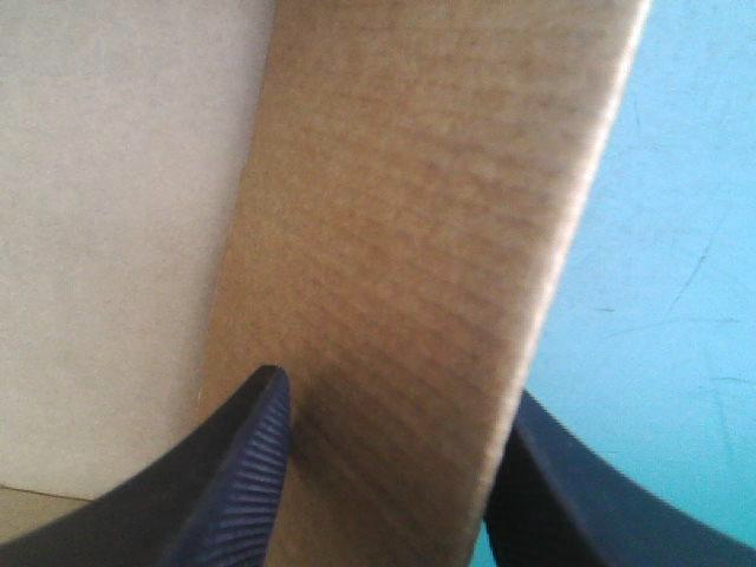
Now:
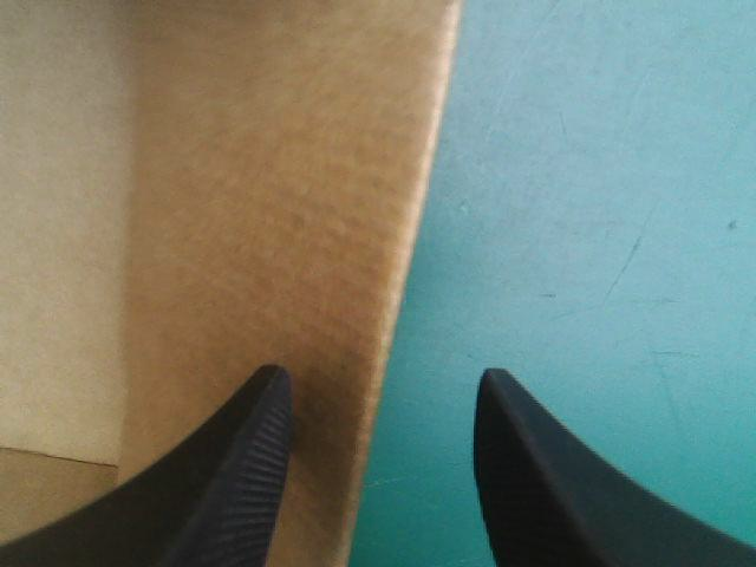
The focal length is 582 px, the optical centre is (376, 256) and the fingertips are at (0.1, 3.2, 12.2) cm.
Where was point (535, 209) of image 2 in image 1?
[600, 211]
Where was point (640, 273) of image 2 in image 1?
[705, 288]
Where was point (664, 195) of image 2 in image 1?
[736, 201]
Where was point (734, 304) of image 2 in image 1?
out of view
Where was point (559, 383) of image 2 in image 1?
[610, 409]
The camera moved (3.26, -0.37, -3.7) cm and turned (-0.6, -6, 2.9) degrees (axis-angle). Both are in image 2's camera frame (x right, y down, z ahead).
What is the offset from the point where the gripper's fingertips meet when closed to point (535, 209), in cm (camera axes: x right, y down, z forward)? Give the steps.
In image 1: (600, 211)
Lens distortion: small
Corrected for the turn = (600, 211) rotated by (0.6, 6, -2.9) degrees = (671, 189)
Shift in x = 671 - 535 = 136 px
Pixels from centre = 671 - 376 = 295 px
Depth = (focal length · move right - pixels from centre · move ahead) / shift = (582 · 3.26 - 295 · (-3.7)) / 136 = (1897.32 - (-1091.5)) / 136 = 2988.82 / 136 = 22.0 cm
Right of the camera = (x - centre x) · depth / focal length = (535 - 376) · 22.0 / 582 = 6.0 cm
Down from the camera = (y - centre y) · depth / focal length = (209 - 256) · 22.0 / 582 = -1.8 cm
Offset = (right, down, depth) - fingertips = (6.0, -1.8, 22.0) - (0.1, 3.2, 12.2) = (5.9, -5.0, 9.8) cm
Between the fingers? no
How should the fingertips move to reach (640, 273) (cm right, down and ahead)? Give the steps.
In image 1: (705, 288)
Lens distortion: small
Corrected for the turn = (705, 288) rotated by (0.6, 6, -2.9) degrees = (792, 264)
Shift in x = 792 - 640 = 152 px
Pixels from centre = 792 - 376 = 416 px
Depth = (focal length · move right - pixels from centre · move ahead) / shift = (582 · 3.26 - 416 · (-3.7)) / 152 = (1897.32 - (-1539.2)) / 152 = 3436.52 / 152 = 22.6 cm
Right of the camera = (x - centre x) · depth / focal length = (640 - 376) · 22.6 / 582 = 10.3 cm
Down from the camera = (y - centre y) · depth / focal length = (273 - 256) · 22.6 / 582 = 0.7 cm
Offset = (right, down, depth) - fingertips = (10.3, 0.7, 22.6) - (0.1, 3.2, 12.2) = (10.2, -2.5, 10.4) cm
Between the fingers? no
